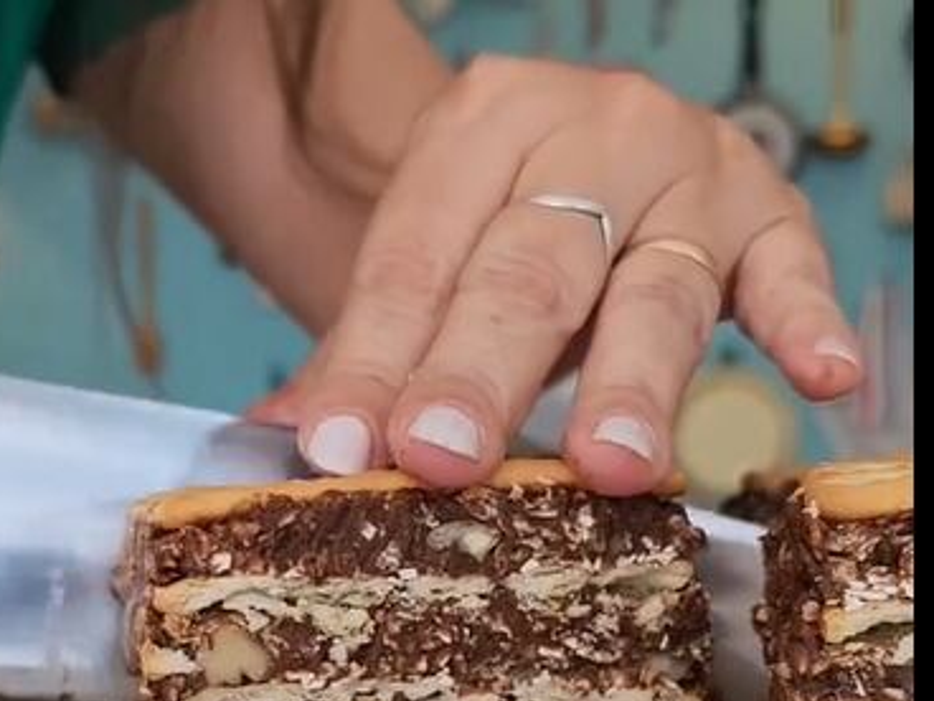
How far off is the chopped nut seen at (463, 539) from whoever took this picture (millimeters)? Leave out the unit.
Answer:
516
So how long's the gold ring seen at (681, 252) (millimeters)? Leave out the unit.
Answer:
16
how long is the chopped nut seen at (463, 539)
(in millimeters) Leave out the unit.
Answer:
13
